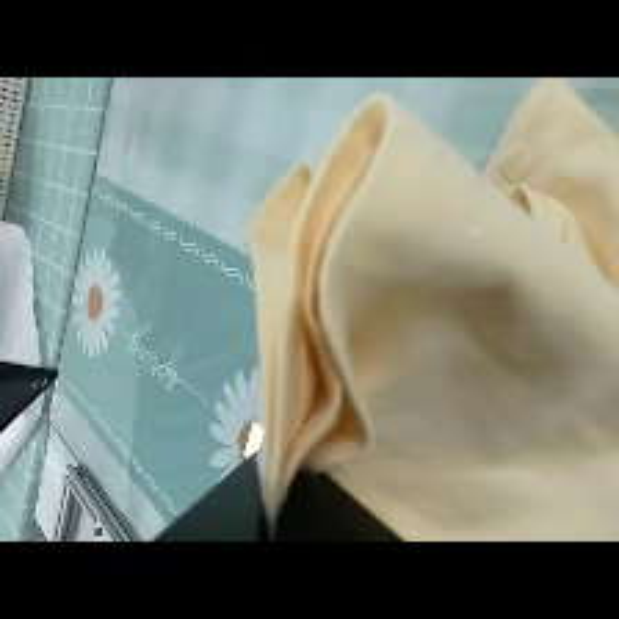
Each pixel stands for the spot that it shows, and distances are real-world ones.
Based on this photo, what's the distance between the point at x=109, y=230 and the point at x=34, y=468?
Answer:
38.9 cm
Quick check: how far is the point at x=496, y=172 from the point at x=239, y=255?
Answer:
24.3 cm
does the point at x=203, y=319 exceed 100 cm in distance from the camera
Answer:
nope
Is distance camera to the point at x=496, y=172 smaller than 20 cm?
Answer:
nope
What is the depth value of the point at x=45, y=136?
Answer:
87.7 cm
